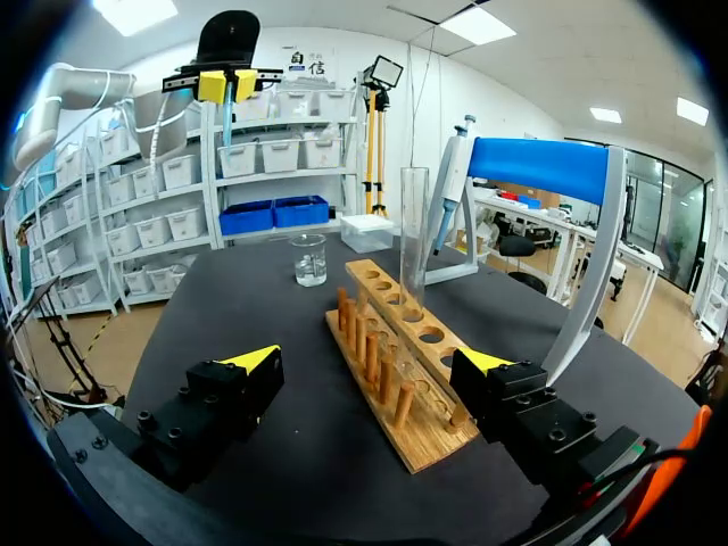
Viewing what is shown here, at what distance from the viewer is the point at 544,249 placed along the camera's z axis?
3.010 meters

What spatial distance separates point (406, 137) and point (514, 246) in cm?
174.3

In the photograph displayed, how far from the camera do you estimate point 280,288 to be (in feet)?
1.388

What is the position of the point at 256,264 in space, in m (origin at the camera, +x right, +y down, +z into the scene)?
(-0.267, -0.003, 0.527)

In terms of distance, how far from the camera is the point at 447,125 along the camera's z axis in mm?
2532

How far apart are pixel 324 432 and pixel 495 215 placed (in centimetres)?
347.9

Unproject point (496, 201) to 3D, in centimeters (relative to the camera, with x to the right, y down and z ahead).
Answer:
(106.2, -53.3, 175.0)

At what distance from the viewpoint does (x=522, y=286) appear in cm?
42.0

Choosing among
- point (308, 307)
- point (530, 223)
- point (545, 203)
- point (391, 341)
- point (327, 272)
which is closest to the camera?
point (391, 341)

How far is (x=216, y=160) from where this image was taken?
4.715ft

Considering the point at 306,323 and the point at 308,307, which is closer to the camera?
the point at 306,323

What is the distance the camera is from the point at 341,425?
184 millimetres

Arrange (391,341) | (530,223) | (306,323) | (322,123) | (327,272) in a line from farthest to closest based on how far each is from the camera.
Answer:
(530,223), (322,123), (327,272), (306,323), (391,341)

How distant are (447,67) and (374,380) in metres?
3.494

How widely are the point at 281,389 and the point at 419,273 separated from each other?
18.5 centimetres

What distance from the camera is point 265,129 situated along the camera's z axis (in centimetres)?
161.3

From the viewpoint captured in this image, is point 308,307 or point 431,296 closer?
point 308,307

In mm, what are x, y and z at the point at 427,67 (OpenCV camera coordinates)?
(677, -2310, 2027)

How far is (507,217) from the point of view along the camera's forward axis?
9.420ft

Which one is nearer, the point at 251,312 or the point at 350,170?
the point at 251,312

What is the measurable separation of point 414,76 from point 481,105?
118.4cm

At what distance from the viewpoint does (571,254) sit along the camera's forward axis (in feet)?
4.172

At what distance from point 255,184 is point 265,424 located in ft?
7.474
